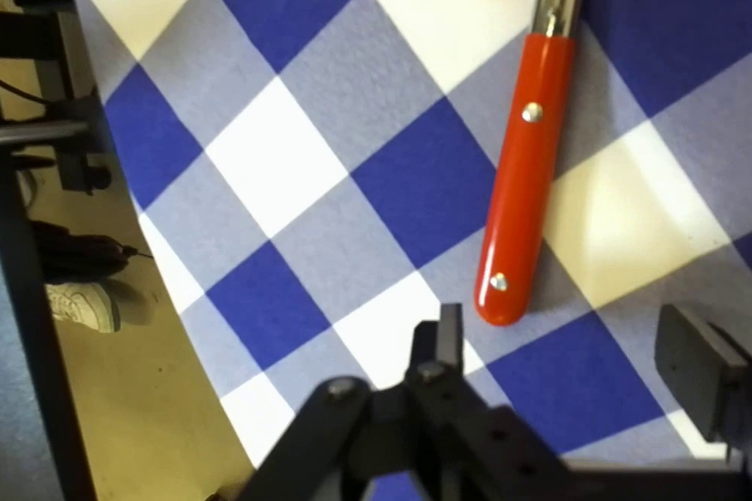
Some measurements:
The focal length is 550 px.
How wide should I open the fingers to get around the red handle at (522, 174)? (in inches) Approximately 0.6in.
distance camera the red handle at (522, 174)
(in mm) The red handle at (522, 174) sits about 159mm away.
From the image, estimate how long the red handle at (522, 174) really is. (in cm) It's about 8.5cm long.
